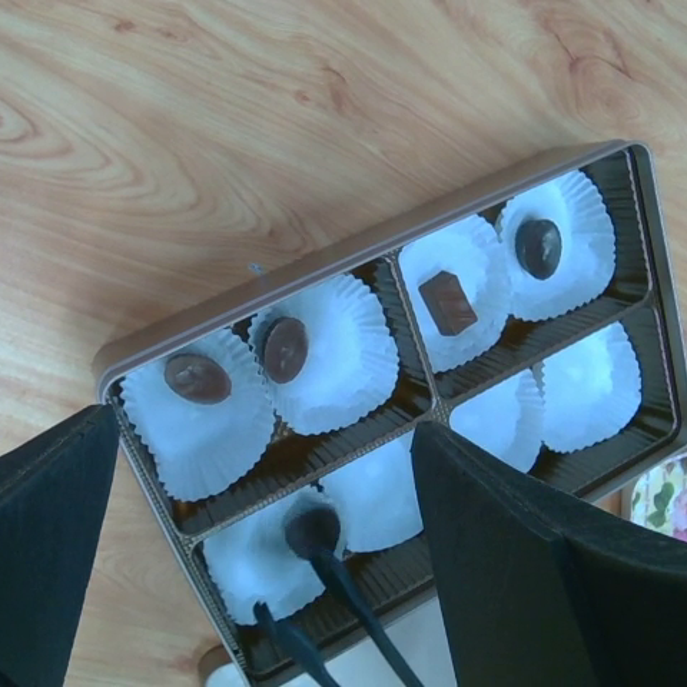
Ignoring sideways offset, the brown box near (650,272) is ahead of the fingertips along the gripper's pointing direction by 18.9 centimetres.
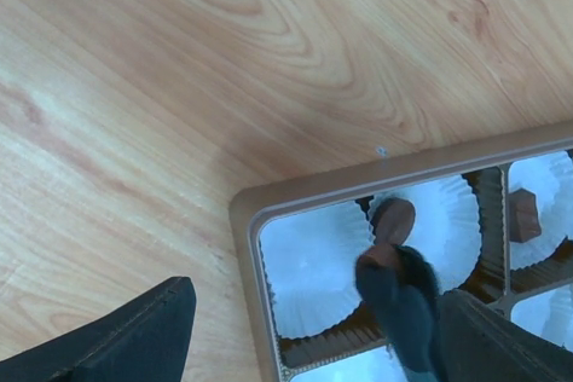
Ignoring sideways offset, the box near (246,214) is ahead of the fingertips along the gripper's pointing direction by 10.3 centimetres.
